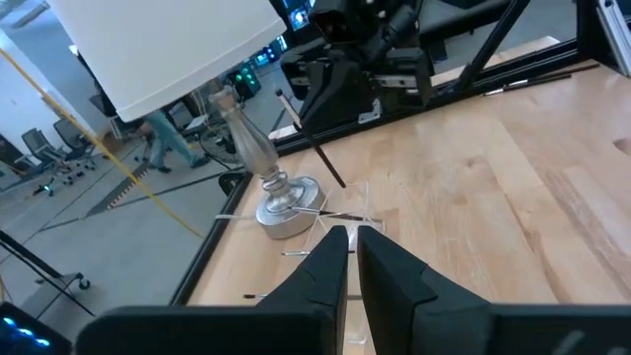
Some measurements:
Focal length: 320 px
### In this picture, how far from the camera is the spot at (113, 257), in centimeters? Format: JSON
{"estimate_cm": 278}

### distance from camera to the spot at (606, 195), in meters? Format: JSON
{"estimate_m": 0.35}

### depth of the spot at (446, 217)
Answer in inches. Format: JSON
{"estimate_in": 17}

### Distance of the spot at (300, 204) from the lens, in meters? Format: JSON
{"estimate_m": 0.54}

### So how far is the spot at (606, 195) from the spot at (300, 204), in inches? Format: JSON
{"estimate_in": 16}

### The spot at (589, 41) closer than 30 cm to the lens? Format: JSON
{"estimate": false}

